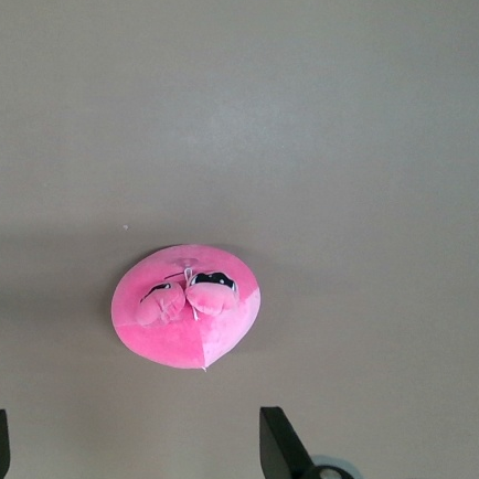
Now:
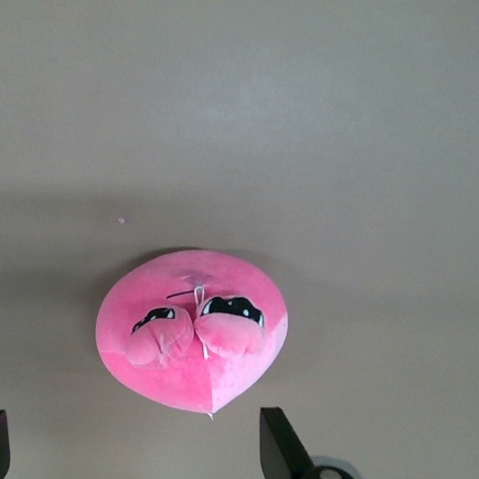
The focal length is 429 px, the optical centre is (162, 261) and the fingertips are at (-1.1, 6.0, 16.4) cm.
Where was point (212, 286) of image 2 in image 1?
[198, 268]
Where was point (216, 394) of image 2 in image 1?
[206, 348]
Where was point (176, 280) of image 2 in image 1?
[170, 266]
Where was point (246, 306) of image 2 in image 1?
[222, 277]
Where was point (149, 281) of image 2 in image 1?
[150, 268]
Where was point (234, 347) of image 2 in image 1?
[214, 304]
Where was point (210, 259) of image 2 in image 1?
[196, 250]
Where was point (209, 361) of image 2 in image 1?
[198, 322]
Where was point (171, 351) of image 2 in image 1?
[169, 310]
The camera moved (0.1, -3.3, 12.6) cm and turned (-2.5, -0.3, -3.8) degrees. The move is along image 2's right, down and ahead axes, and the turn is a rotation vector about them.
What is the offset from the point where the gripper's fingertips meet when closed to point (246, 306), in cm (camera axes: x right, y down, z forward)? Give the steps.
Same point in image 1: (222, 277)
Lens distortion: small
Corrected for the turn = (222, 277) rotated by (2.5, 0.3, 3.8) degrees = (224, 262)
Shift in y = 262 - 306 = -44 px
Pixels from centre = 262 - 261 = 1 px
Depth = (focal length * move down - pixels from centre * move ahead) / shift = (429 * (-3.3) - 1 * 12.6) / (-44) = (-1415.7 - 12.6) / (-44) = -1428.3 / (-44) = 32.5 cm
Right of the camera = (x - centre x) * depth / focal length = (246 - 162) * 32.5 / 429 = 6.4 cm
Down from the camera = (y - centre y) * depth / focal length = (306 - 261) * 32.5 / 429 = 3.4 cm
From the fingertips = (right, down, depth) - fingertips = (6.4, 3.4, 32.5) - (-1.1, 6.0, 16.4) = (7.5, -2.6, 16.1) cm
Between the fingers? no
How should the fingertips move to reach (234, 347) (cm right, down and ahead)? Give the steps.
Same point in image 1: (214, 304)
Lens distortion: small
Corrected for the turn = (214, 304) rotated by (2.5, 0.3, 3.8) degrees = (214, 289)
Shift in y = 289 - 347 = -58 px
Pixels from centre = 289 - 261 = 28 px
Depth = (focal length * move down - pixels from centre * move ahead) / shift = (429 * (-3.3) - 28 * 12.6) / (-58) = (-1415.7 - 352.8) / (-58) = -1768.5 / (-58) = 30.5 cm
Right of the camera = (x - centre x) * depth / focal length = (234 - 162) * 30.5 / 429 = 5.1 cm
Down from the camera = (y - centre y) * depth / focal length = (347 - 261) * 30.5 / 429 = 6.1 cm
From the fingertips = (right, down, depth) - fingertips = (5.1, 6.1, 30.5) - (-1.1, 6.0, 16.4) = (6.2, 0.1, 14.1) cm
Between the fingers? no
